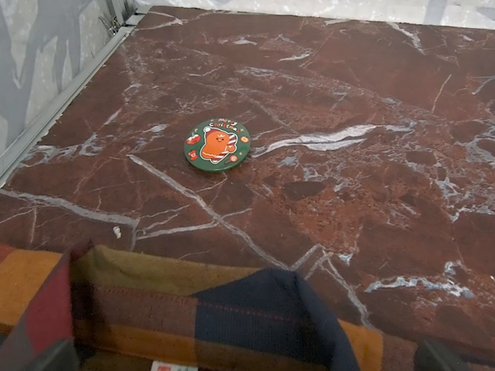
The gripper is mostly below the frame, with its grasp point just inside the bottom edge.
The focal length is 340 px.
How far are the pincers' tips from the small round badge seen at x=218, y=142? Reply in plain English.

Distance from the fingertips to the small round badge seen at x=218, y=142: 170 mm.

